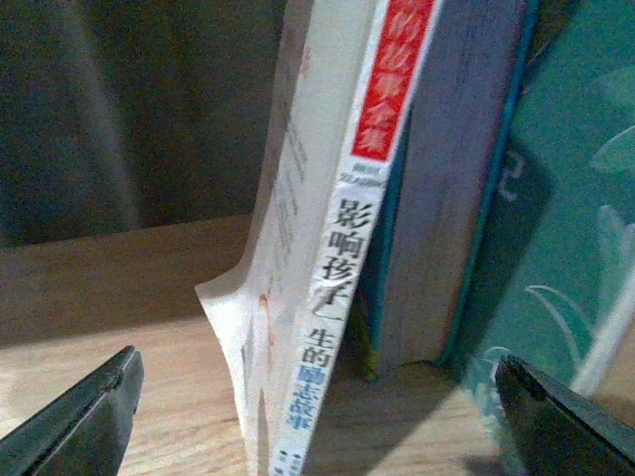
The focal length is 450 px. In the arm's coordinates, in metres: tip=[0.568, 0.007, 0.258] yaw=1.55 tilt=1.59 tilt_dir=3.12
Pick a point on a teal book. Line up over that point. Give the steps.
Teal book: at (564, 200)
Going straight down, the gripper lands at: (317, 366)
Offset right in the image ≈ 0.080 m
Offset up in the image ≈ 0.049 m
Image right, in the arm's axes = (cos(yaw), sin(yaw)) = (cos(1.55), sin(1.55)) = (0.021, 1.000)
Image up, in the arm's axes = (-sin(yaw), cos(yaw)) = (-1.000, 0.021)
Move = offset right × image right + offset up × image up = 0.080 × (0.021, 1.000) + 0.049 × (-1.000, 0.021) = (-0.047, 0.081) m
Goal = tip + move = (0.568, 0.007) + (-0.047, 0.081) = (0.521, 0.088) m
Length of the move = √((-0.047)² + 0.081²) = 0.094 m
Lined up before the move (within 0.02 m)? 0.094 ≥ 0.02, so no
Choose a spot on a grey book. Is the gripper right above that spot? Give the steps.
Grey book: at (447, 213)
Going straight down, the gripper lands at: (317, 366)
Offset right in the image ≈ 0.056 m
Offset up in the image ≈ 0.082 m
Image right, in the arm's axes = (cos(yaw), sin(yaw)) = (cos(1.55), sin(1.55)) = (0.021, 1.000)
Image up, in the arm's axes = (-sin(yaw), cos(yaw)) = (-1.000, 0.021)
Move = offset right × image right + offset up × image up = 0.056 × (0.021, 1.000) + 0.082 × (-1.000, 0.021) = (-0.081, 0.058) m
Goal = tip + move = (0.568, 0.007) + (-0.081, 0.058) = (0.487, 0.065) m
Length of the move = √((-0.081)² + 0.058²) = 0.100 m
Lined up (within 0.02 m)? 0.100 ≥ 0.02, so no
